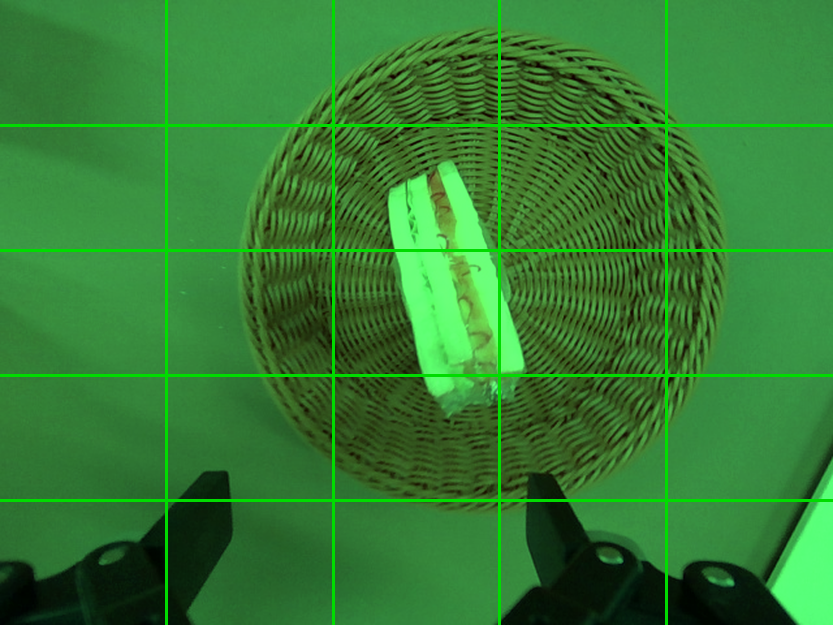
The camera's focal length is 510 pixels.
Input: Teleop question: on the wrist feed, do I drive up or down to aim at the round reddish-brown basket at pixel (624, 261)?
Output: up
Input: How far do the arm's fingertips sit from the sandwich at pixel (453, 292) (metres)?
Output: 0.118
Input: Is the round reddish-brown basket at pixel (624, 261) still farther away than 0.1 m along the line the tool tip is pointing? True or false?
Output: true
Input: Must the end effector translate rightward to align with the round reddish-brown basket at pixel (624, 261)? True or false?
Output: true
